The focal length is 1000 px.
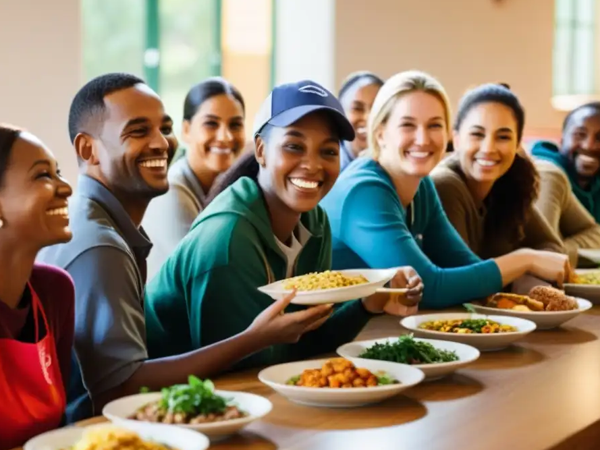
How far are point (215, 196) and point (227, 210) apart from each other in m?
0.30

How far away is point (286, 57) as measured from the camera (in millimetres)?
6412

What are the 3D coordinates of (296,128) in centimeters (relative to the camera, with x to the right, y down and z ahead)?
(-1, -24, 246)

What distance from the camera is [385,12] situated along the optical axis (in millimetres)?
6572

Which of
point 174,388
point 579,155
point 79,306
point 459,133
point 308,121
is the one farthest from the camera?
point 579,155

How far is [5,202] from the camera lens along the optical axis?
6.03 feet

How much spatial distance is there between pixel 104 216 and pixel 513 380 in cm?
97

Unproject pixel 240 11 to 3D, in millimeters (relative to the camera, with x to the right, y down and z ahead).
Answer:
(-366, -1319, 6140)

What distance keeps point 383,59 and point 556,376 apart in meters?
4.63

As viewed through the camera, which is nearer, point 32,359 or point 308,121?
point 32,359

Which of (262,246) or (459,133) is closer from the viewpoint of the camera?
(262,246)

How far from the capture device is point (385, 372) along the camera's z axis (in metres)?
2.03

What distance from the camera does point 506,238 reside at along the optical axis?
154 inches

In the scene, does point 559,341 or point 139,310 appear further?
point 559,341

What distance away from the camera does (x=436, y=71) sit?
23.1ft

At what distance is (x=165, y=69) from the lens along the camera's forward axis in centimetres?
573

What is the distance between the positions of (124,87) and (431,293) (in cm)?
115

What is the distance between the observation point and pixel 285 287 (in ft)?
7.13

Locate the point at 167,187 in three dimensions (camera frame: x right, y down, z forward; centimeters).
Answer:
(-33, -9, 250)

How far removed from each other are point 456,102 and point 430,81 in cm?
384

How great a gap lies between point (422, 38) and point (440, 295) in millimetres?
4170

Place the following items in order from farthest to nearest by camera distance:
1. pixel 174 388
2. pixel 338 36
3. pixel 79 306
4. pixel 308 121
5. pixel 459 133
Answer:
pixel 338 36, pixel 459 133, pixel 308 121, pixel 79 306, pixel 174 388

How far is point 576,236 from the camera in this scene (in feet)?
14.9
